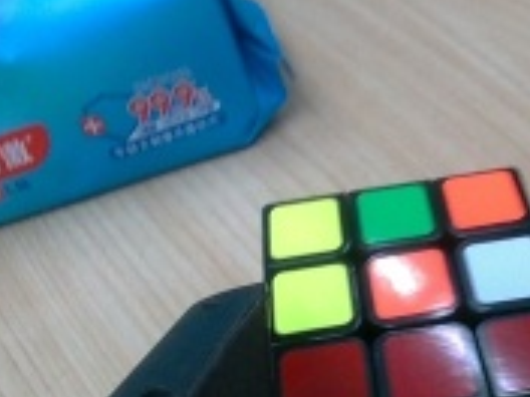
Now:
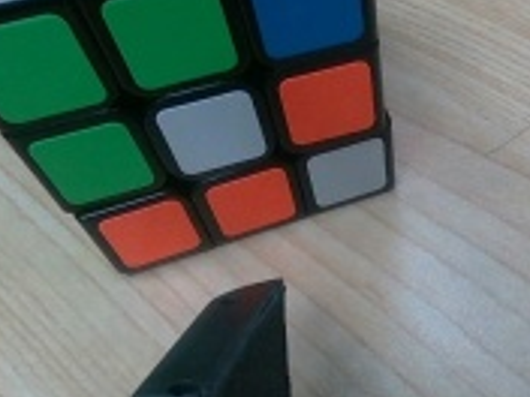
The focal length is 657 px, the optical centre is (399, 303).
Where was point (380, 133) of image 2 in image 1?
out of view
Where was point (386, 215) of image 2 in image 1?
out of view
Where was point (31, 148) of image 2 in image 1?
out of view
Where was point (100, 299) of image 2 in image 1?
out of view
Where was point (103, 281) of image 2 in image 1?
out of view
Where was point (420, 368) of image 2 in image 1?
out of view
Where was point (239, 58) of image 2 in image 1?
out of view
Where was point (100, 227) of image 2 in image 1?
out of view
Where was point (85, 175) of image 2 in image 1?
out of view
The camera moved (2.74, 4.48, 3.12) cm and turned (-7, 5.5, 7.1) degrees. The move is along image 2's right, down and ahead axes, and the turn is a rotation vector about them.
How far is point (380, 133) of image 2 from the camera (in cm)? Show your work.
In image 1: out of view, so can't triangulate
Estimated depth ~ 10.9 cm
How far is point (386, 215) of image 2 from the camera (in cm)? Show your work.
In image 1: out of view, so can't triangulate
Estimated depth ~ 12.8 cm
